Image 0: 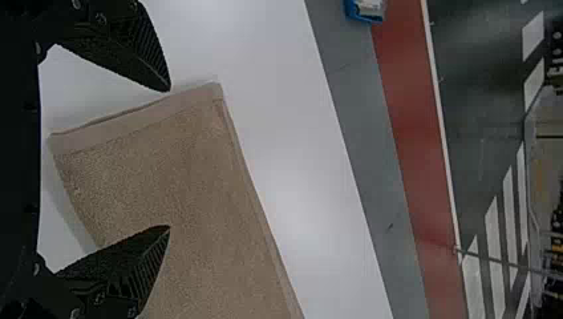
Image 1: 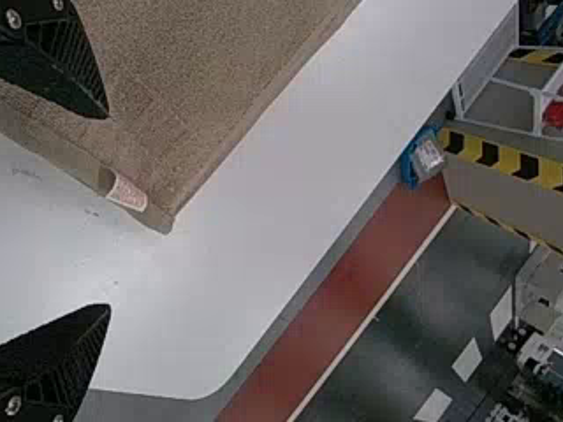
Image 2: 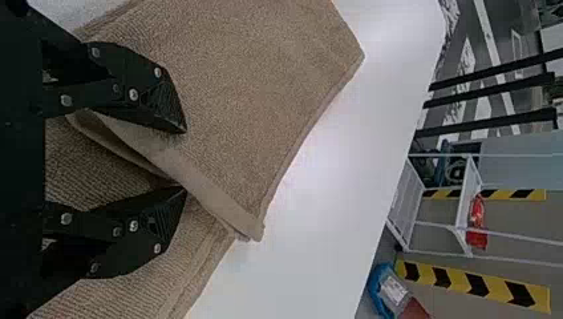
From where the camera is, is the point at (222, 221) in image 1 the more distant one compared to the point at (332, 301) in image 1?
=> no
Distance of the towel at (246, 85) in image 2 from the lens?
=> That's 0.25 m.
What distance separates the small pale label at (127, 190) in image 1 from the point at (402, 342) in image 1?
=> Around 3.68 m.
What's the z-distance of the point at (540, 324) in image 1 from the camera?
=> It's about 7.14 m away.
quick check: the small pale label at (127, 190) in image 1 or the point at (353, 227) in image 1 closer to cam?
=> That would be the small pale label at (127, 190) in image 1.
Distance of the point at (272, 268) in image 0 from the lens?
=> Around 0.35 m.
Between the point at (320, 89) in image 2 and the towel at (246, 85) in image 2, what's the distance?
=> About 0.09 m apart.
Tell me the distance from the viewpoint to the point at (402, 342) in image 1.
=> Around 3.51 m.
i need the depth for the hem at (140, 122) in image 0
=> I'd say 0.26 m.
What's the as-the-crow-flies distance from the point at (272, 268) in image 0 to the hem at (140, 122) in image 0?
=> That's roughly 0.22 m.
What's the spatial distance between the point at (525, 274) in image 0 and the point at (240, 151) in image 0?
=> Just about 6.99 m.
